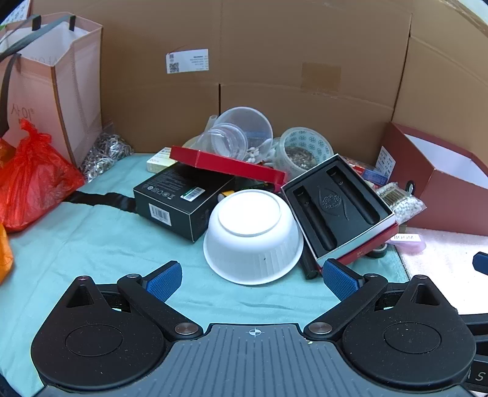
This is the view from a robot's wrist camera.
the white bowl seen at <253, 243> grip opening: 10.5 centimetres.
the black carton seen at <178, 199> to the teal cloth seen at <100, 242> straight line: 12.2 centimetres.
